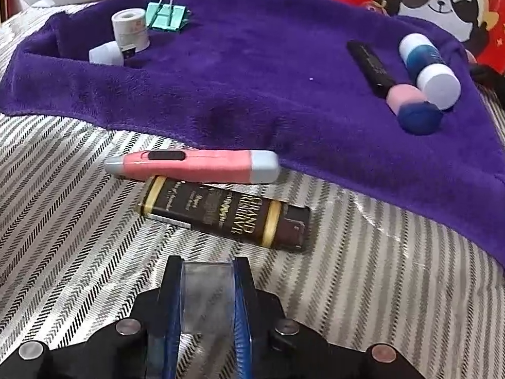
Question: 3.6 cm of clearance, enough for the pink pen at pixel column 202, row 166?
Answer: Yes.

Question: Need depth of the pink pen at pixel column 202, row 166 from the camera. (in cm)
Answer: 15.1 cm.

